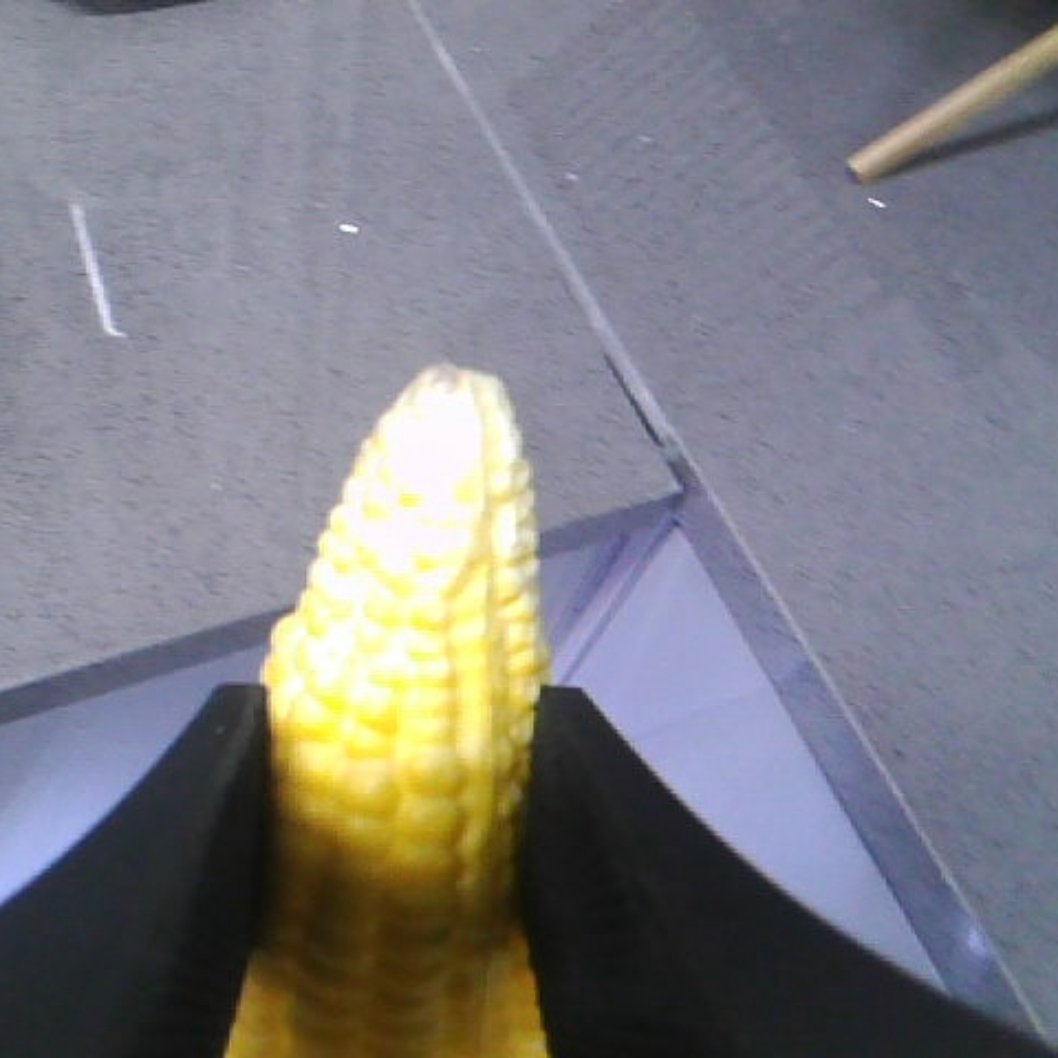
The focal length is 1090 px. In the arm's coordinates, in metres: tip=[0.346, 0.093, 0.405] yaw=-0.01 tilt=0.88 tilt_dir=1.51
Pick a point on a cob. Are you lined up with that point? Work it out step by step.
Cob: pixel (406, 662)
Spot straight below the gripper: (400, 767)
Gap right in the image: about -0.001 m
Gap up in the image: about 0.004 m
Image right, in the arm's axes = (cos(yaw), sin(yaw)) = (cos(-0.01), sin(-0.01)) = (1.000, -0.010)
Image up, in the arm's axes = (-sin(yaw), cos(yaw)) = (0.010, 1.000)
Move = gap right * image right + gap up * image up = -0.001 * (1.000, -0.010) + 0.004 * (0.010, 1.000) = (-0.001, 0.004) m
Target = tip + move = (0.346, 0.093) + (-0.001, 0.004) = (0.345, 0.097) m
Distance to move = sqrt((-0.001)^2 + 0.004^2) = 0.004 m
Lined up (within 0.02 m)? 0.004 < 0.02, so yes
